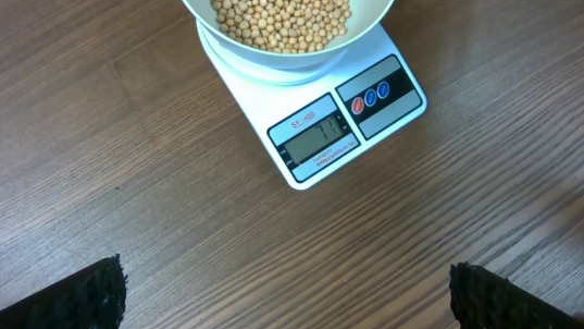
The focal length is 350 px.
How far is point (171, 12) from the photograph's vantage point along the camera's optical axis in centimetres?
33.4

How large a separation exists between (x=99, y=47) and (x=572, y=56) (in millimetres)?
480

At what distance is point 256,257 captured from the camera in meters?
0.317

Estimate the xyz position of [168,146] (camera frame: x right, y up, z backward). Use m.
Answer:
(-0.112, 0.016, -0.320)

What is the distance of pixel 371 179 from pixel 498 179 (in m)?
0.129

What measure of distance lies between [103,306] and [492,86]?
383 mm

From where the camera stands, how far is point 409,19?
1.161ft

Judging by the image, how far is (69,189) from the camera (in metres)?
0.309

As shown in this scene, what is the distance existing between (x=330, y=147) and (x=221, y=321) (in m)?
0.178

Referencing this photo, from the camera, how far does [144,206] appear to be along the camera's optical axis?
0.313 meters

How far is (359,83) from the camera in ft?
1.042

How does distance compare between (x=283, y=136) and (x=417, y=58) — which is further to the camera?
(x=417, y=58)

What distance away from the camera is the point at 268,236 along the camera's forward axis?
319mm

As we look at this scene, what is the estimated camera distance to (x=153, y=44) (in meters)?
0.329

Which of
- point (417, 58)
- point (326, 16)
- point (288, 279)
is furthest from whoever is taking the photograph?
point (417, 58)

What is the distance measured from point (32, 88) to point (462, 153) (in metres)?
0.406

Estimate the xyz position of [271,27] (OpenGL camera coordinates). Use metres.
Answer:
(-0.017, 0.111, -0.283)

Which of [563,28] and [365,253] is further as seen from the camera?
[563,28]

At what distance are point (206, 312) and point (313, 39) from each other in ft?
0.818

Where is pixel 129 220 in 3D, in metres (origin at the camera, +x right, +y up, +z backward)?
(-0.141, -0.049, -0.310)

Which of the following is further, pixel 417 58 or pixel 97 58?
pixel 417 58

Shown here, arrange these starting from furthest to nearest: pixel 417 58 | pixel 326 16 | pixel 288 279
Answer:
pixel 417 58 → pixel 288 279 → pixel 326 16

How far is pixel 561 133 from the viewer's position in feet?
1.165
